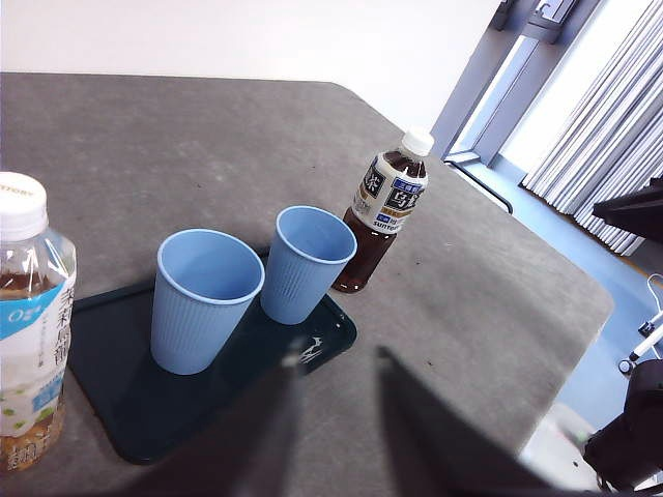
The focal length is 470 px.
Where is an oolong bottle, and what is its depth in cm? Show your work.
Pixel: (385, 207)
Edge pixels: (354, 197), (402, 223)
Size in the image = √((402 - 354)² + (223 - 197)²) = 55 px
Physical size ≈ 6.2 cm
Depth = focal length · physical size / size in the image = 470 · 6.2 / 55 = 53.0 cm
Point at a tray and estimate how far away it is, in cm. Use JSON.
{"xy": [115, 415], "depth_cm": 36.5}
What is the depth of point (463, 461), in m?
0.072
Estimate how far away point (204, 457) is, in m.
0.075
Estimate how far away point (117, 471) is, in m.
0.341
